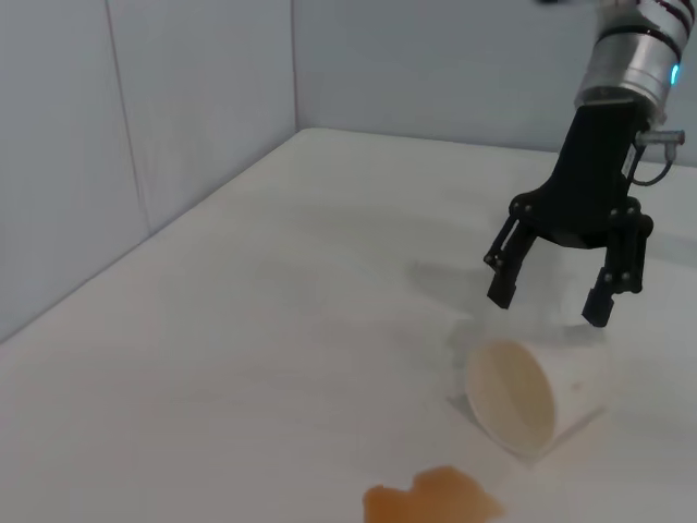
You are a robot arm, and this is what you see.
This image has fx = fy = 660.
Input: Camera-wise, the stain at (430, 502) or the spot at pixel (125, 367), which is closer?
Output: The stain at (430, 502).
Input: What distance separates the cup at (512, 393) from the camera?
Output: Approx. 42.7cm.
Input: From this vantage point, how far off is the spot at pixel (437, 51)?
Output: Approx. 88.7cm.
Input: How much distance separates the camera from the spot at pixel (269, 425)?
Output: Approx. 43.9cm.
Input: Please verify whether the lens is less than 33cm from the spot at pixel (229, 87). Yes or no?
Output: No.
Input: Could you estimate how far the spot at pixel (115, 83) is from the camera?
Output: Approx. 59.9cm.
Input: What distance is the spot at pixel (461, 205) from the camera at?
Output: Approx. 75.0cm.
